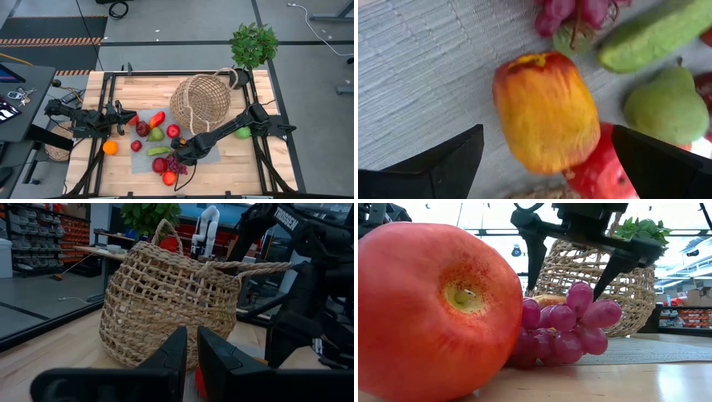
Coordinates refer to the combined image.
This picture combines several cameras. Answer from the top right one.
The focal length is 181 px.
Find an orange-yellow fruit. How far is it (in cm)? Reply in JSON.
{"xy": [545, 110], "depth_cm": 10.5}
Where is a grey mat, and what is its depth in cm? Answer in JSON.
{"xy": [413, 66], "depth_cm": 12.8}
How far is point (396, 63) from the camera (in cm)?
12.4
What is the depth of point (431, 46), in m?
0.124
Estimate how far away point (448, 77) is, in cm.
13.6
